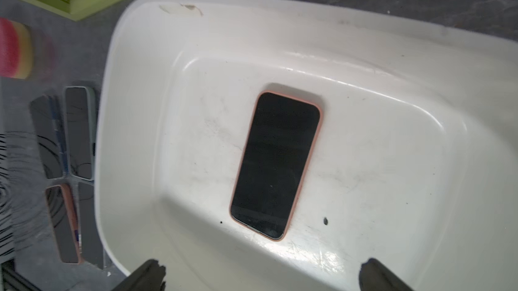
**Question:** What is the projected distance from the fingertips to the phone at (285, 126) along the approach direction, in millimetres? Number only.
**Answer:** 145

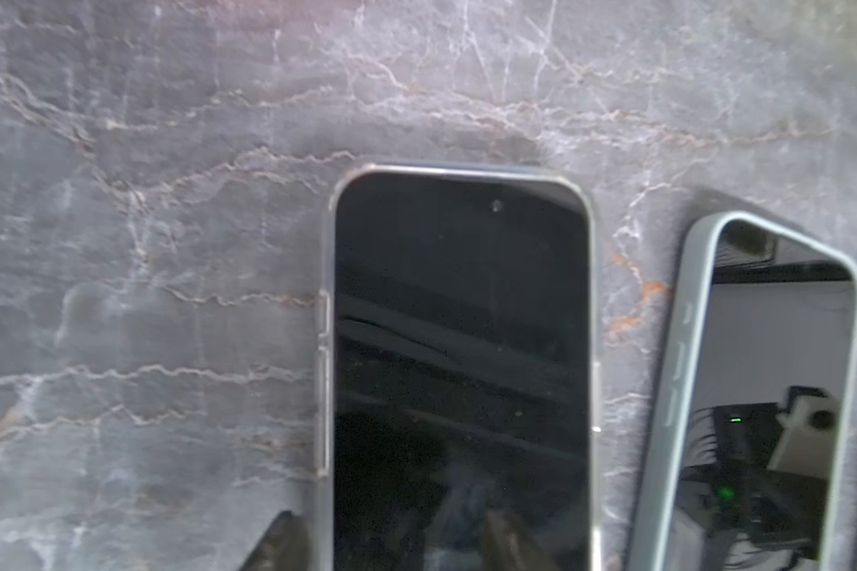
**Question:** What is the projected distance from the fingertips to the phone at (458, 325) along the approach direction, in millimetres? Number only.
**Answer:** 37

